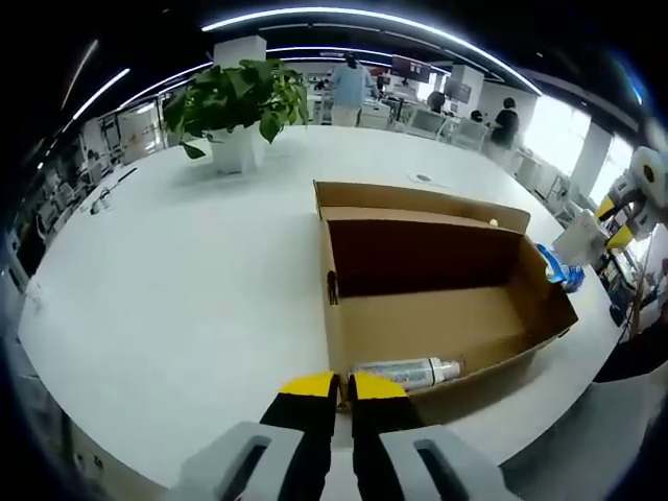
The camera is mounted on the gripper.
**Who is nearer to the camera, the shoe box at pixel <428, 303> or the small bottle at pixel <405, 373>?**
small bottle

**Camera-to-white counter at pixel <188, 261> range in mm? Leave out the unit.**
266

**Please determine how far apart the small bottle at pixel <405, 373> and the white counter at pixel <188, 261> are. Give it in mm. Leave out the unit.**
316

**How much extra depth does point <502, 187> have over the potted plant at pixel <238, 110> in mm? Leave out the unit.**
319

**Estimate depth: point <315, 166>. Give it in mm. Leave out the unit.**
502

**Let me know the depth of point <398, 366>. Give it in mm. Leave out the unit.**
173

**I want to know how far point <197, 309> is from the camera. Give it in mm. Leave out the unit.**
220

